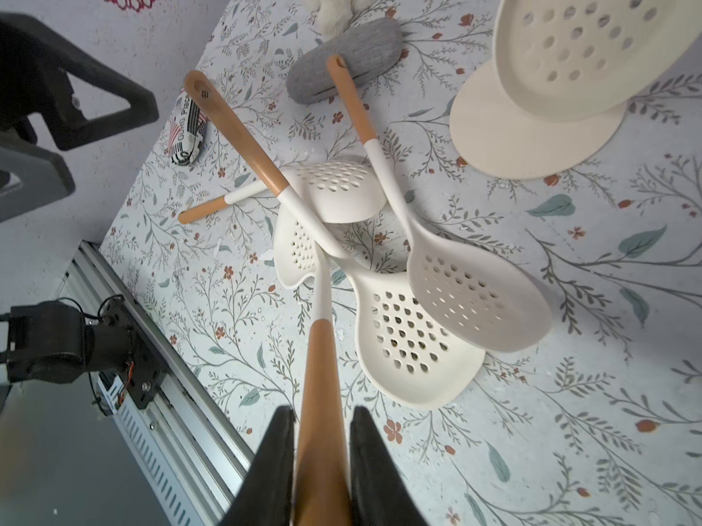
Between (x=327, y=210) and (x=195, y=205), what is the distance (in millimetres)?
314

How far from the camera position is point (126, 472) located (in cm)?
39.2

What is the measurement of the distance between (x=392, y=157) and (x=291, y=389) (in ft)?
0.902

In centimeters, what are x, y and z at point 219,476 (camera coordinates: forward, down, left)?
(34.1, 23.7, 15.8)

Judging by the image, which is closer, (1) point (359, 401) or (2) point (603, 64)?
(2) point (603, 64)

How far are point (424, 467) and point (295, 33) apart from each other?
57.6 cm

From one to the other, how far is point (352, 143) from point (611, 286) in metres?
0.286

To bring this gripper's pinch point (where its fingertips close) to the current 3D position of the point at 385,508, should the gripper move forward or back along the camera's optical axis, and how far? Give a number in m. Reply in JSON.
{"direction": "back", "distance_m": 0.035}

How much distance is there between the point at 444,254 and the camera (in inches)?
10.87

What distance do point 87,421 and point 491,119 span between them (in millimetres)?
708

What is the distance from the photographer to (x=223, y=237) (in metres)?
0.426

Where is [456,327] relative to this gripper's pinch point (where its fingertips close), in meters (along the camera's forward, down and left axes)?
(0.135, -0.004, -0.087)

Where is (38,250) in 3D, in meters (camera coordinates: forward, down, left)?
(0.537, -0.025, 0.640)

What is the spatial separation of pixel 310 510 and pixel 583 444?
25.6 centimetres

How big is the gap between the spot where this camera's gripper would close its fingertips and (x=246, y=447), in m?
0.307

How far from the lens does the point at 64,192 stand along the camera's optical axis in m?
0.106

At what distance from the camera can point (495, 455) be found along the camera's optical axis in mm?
255

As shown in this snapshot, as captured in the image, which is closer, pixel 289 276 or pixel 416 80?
pixel 289 276

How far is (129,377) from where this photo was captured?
1.361 feet

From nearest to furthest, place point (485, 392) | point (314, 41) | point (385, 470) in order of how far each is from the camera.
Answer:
point (385, 470), point (485, 392), point (314, 41)

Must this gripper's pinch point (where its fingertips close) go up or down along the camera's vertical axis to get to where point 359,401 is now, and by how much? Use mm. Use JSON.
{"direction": "down", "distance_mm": 81}

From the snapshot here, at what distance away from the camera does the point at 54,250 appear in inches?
22.02

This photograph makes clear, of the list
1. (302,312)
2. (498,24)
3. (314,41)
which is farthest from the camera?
(314,41)

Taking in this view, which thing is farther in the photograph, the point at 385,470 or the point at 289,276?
the point at 289,276

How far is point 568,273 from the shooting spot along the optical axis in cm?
26.4

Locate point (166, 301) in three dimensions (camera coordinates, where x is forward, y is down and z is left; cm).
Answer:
(44.3, 5.7, 29.7)

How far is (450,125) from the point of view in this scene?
328mm
